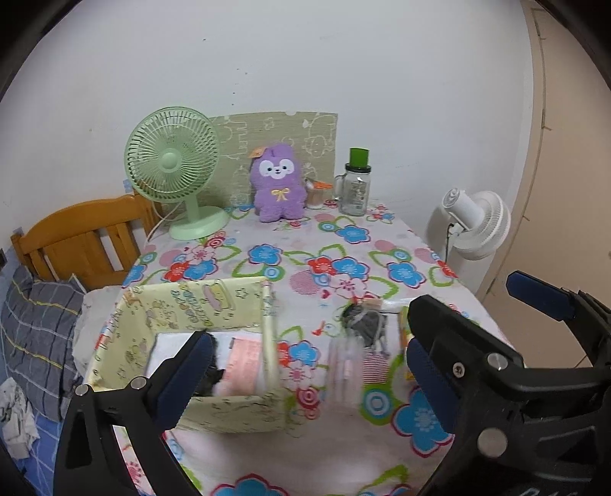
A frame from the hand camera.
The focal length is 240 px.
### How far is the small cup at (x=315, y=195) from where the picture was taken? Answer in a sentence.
In camera coordinates, the small cup at (x=315, y=195) has a depth of 25.6 inches.

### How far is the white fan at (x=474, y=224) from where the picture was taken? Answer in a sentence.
In camera coordinates, the white fan at (x=474, y=224) has a depth of 27.2 inches.

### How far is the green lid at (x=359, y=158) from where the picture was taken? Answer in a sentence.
In camera coordinates, the green lid at (x=359, y=158) has a depth of 21.9 inches.

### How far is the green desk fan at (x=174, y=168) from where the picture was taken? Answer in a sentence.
In camera coordinates, the green desk fan at (x=174, y=168) has a depth of 15.3 inches.

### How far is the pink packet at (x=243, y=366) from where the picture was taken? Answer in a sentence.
In camera coordinates, the pink packet at (x=243, y=366) has a depth of 10.2 inches.

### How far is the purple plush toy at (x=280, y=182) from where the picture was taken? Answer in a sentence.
In camera coordinates, the purple plush toy at (x=280, y=182) has a depth of 22.6 inches.

